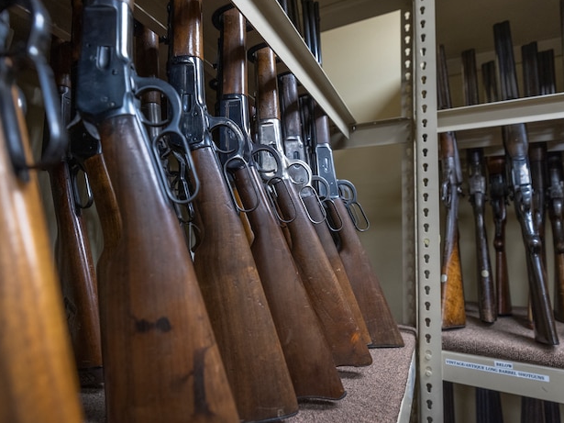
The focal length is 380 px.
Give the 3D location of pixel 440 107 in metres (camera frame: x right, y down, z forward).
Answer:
(0.60, -0.39, 1.44)

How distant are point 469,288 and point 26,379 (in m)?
1.68

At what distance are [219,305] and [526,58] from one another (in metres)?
1.48

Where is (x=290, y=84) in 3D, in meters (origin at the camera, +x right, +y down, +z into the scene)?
(0.02, -0.33, 0.99)

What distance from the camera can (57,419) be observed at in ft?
0.76

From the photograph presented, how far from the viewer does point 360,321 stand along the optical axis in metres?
0.77

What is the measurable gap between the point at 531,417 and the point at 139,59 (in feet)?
5.05

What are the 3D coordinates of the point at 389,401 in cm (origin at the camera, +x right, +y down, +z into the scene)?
(17, 30, 60)

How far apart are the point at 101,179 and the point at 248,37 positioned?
0.50 metres

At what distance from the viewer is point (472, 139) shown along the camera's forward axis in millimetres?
1340

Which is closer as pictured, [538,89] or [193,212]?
[193,212]

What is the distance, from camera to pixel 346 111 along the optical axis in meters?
1.19

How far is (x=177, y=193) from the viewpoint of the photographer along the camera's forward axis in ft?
2.08

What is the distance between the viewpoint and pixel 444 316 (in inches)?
45.5

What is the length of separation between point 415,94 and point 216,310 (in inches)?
33.2

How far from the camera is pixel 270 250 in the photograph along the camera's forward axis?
588 mm

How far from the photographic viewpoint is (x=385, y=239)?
5.42 feet

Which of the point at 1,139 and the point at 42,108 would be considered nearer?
the point at 1,139

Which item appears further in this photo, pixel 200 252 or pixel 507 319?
pixel 507 319

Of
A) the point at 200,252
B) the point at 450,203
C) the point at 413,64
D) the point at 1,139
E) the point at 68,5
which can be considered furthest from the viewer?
the point at 450,203

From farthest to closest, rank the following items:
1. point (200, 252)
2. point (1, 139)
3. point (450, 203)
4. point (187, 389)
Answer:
1. point (450, 203)
2. point (200, 252)
3. point (187, 389)
4. point (1, 139)

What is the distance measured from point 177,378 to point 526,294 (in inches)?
62.3

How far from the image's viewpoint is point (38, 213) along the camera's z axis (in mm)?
269
